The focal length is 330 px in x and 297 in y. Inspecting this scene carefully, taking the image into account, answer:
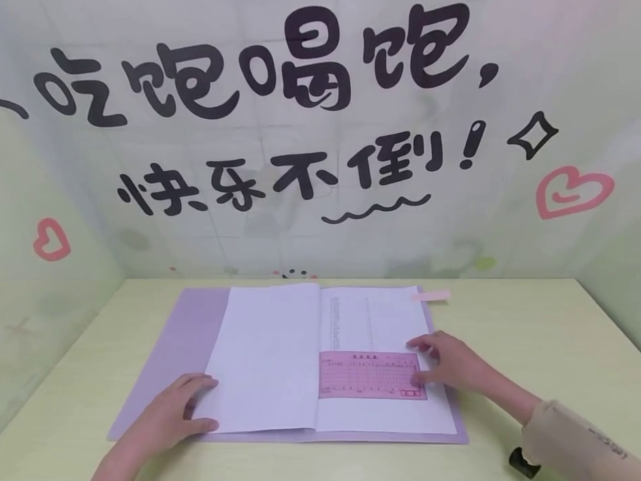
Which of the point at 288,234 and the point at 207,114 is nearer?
the point at 207,114

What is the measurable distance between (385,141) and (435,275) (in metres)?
0.356

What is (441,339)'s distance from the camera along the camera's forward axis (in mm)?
500

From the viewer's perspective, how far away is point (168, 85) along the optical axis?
17.84 inches

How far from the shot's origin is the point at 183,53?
42.6 centimetres

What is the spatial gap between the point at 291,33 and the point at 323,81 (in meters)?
0.073

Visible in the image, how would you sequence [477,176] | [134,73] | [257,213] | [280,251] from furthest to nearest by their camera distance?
[280,251] → [257,213] → [477,176] → [134,73]

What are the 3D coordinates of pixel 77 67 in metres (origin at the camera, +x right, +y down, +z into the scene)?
(-0.330, -0.260, 0.446)

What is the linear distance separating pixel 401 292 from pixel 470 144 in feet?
1.100

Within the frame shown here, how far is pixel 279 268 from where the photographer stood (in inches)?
28.14

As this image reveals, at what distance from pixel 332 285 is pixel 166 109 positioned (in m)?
0.455

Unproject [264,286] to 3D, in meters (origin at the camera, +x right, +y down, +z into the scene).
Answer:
(-0.120, 0.109, 0.703)

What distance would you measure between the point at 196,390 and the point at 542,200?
66.8 cm

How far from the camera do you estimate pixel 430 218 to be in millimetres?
620

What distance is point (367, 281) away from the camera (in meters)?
0.709

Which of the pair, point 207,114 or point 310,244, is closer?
point 207,114

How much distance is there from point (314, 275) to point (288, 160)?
0.999 ft

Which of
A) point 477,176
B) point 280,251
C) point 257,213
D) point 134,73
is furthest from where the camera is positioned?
point 280,251

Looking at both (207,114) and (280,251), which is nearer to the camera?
(207,114)

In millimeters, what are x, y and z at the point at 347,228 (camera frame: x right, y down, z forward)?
(53, -27, 641)

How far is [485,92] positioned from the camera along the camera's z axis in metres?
0.465

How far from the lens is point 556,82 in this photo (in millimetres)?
450

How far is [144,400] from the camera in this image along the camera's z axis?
514 millimetres
